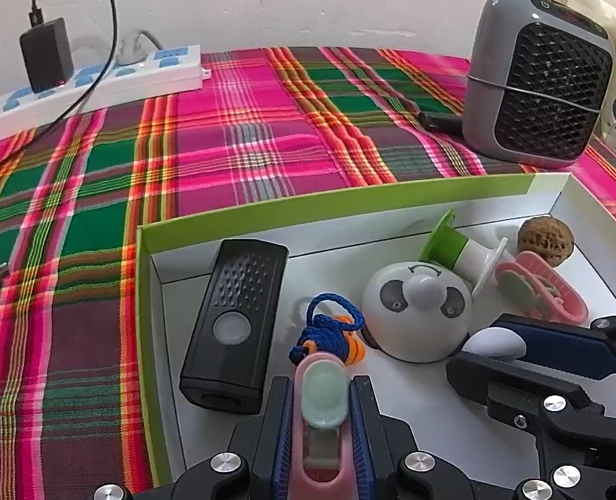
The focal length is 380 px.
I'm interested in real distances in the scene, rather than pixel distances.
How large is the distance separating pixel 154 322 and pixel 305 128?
18.6 cm

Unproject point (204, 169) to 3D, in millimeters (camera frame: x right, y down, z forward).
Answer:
(-63, -50, 226)

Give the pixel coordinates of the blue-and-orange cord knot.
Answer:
[330,332]

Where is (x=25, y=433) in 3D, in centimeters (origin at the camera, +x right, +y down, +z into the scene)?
(-11.3, 6.8, 10.8)

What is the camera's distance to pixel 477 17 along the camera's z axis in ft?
1.625

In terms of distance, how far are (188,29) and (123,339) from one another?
0.442 metres

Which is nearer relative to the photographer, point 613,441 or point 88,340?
point 613,441

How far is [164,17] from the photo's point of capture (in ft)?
1.333

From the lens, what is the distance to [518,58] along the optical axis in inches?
7.86

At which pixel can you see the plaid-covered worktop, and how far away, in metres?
(40, 304), 0.151 metres

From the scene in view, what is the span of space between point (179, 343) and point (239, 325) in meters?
0.035

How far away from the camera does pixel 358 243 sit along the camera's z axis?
0.596 ft

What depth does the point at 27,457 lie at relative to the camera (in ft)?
0.335

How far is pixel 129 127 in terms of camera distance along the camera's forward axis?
0.267 metres

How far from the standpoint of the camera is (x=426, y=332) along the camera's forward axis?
136 mm

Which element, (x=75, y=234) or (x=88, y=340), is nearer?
(x=88, y=340)

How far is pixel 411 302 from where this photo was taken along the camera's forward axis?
0.139m

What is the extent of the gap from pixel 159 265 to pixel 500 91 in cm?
22.9

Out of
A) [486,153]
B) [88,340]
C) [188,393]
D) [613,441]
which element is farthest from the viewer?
[486,153]
